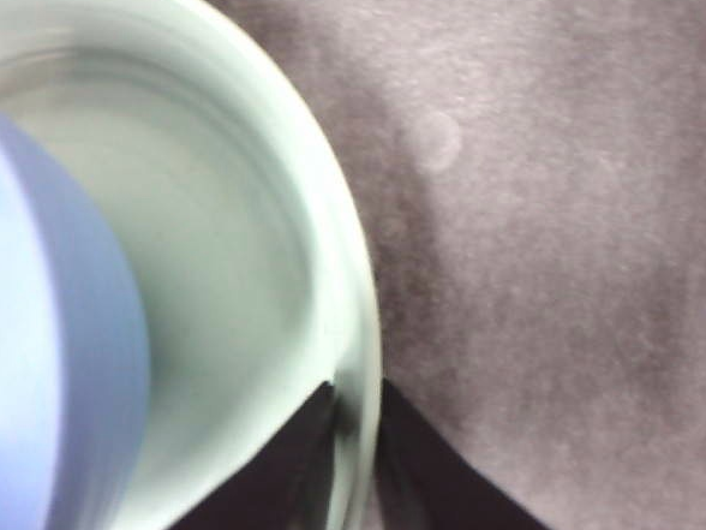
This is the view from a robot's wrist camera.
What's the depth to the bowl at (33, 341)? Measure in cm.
14.6 centimetres

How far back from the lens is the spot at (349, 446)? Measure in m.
0.110 metres

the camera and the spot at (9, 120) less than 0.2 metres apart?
yes

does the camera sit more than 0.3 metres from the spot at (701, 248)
no

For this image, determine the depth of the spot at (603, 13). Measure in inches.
5.0 inches

